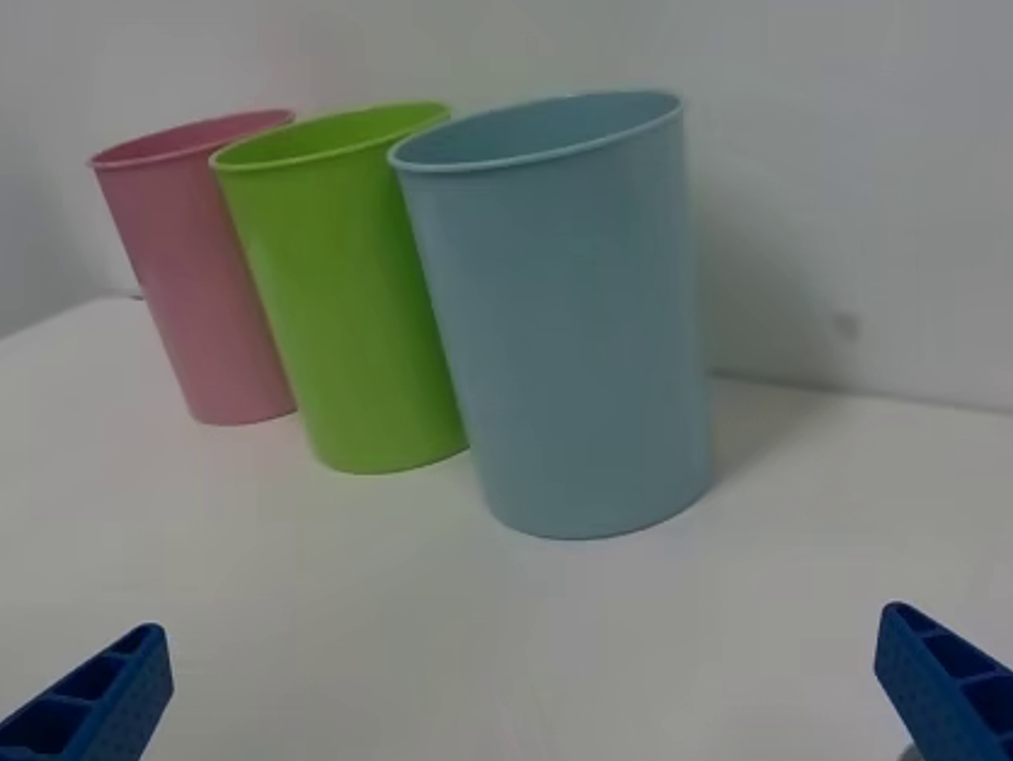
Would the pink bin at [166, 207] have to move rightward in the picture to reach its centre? Yes.
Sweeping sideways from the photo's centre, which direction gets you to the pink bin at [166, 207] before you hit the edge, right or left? Left.
